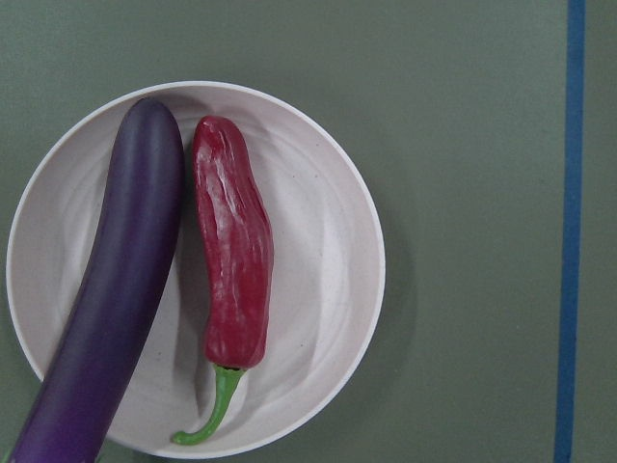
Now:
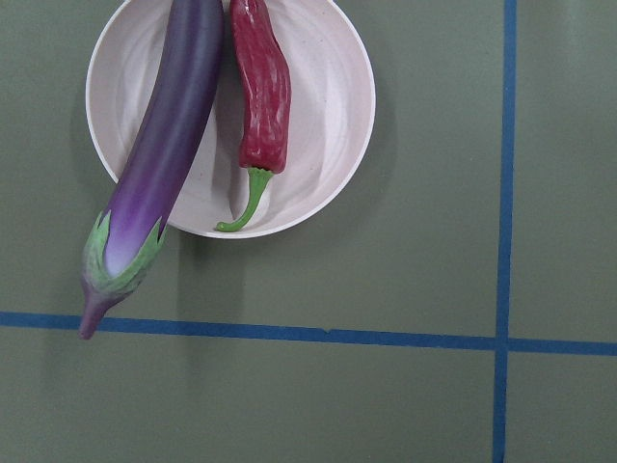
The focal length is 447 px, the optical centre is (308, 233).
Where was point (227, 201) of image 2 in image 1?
[192, 387]
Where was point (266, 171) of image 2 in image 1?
[236, 371]
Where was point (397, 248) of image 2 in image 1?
[417, 448]
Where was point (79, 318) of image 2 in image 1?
out of view
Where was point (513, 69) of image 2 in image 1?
[577, 202]
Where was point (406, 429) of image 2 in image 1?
out of view
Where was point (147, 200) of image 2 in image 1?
[67, 442]
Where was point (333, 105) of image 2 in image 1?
[330, 260]
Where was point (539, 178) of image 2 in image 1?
[612, 353]
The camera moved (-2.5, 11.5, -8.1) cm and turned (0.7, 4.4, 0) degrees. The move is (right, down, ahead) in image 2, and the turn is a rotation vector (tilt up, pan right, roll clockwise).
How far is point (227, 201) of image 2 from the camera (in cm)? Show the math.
Match in image 1: (192, 387)
Lens distortion: small
Without the rotation = (192, 387) rotated by (-0.7, -4.4, 0) degrees = (154, 397)
Parallax in y = 397 - 201 = 196 px
Pixels from centre = 397 - 233 = 164 px
Depth = (focal length * move down - pixels from centre * move ahead) / parallax = (447 * 11.5 - 164 * (-8.1)) / 196 = (5140.5 - (-1328.4)) / 196 = 6468.9 / 196 = 33.0 cm
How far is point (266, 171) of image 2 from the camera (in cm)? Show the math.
Match in image 1: (236, 371)
Lens distortion: small
Without the rotation = (236, 371) rotated by (-0.7, -4.4, 0) degrees = (200, 379)
Parallax in y = 379 - 171 = 208 px
Pixels from centre = 379 - 233 = 146 px
Depth = (focal length * move down - pixels from centre * move ahead) / parallax = (447 * 11.5 - 146 * (-8.1)) / 208 = (5140.5 - (-1182.6)) / 208 = 6323.1 / 208 = 30.4 cm
